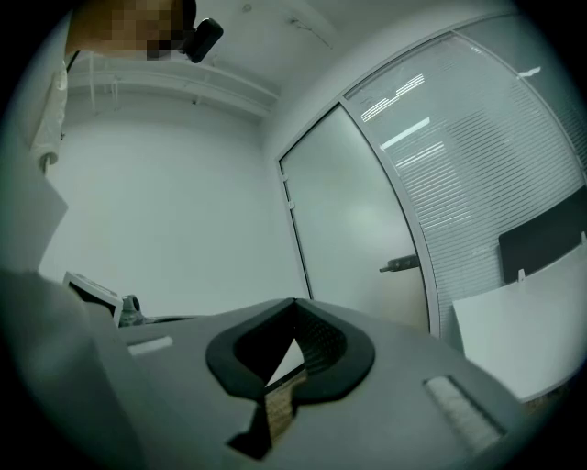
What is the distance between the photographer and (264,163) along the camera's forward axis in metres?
1.66

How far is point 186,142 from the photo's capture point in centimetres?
111.5

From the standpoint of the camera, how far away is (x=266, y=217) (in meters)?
1.43

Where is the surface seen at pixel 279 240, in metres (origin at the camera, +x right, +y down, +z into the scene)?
(-0.156, 0.078, 1.401)

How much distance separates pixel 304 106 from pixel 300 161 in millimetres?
658

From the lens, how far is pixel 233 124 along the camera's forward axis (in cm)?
158.0

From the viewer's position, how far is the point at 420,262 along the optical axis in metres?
0.55

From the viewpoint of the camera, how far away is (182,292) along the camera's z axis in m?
0.79

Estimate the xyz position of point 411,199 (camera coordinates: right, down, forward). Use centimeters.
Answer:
(61.3, -17.2, 58.9)

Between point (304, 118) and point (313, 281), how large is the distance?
1539 mm

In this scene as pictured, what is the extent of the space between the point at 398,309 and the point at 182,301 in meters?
1.40

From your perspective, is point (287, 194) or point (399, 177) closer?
point (399, 177)

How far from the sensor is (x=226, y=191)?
1.25m

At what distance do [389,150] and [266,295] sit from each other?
140.1cm

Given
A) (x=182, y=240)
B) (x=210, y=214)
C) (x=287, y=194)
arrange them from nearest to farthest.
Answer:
(x=182, y=240)
(x=210, y=214)
(x=287, y=194)

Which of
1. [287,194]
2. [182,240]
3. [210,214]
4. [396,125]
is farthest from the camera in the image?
[287,194]

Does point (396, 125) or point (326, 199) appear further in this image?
point (326, 199)

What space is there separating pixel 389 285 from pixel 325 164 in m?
0.96

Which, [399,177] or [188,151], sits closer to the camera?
[399,177]

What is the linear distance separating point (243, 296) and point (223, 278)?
221 mm

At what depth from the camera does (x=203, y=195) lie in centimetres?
110.4

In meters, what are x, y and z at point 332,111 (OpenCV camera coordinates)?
(0.325, -1.037, 0.940)

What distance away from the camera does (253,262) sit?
1.19 m
